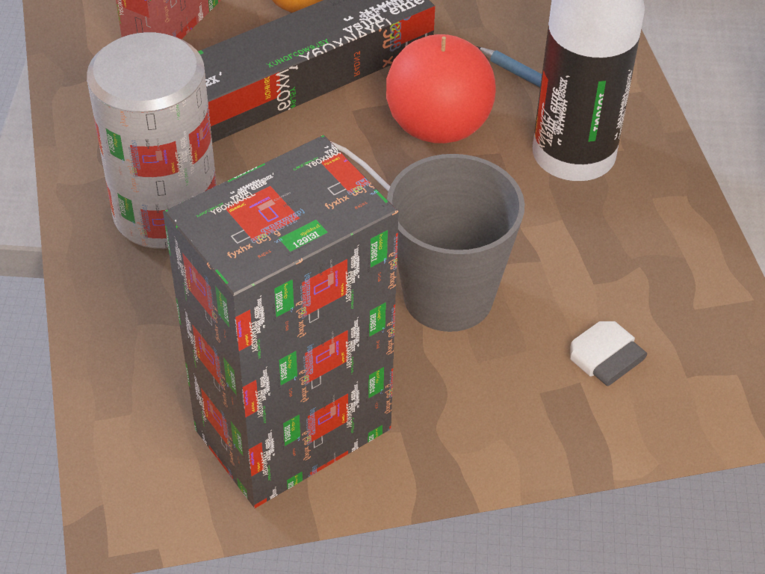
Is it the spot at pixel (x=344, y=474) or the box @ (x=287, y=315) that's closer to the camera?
the box @ (x=287, y=315)
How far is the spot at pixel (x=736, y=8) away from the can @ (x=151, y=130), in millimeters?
469 mm
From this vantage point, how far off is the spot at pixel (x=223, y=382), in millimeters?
710 mm
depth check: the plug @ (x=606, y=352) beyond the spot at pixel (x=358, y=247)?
yep
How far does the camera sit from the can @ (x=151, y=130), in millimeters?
807 mm
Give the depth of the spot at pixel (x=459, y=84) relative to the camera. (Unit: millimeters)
904 mm
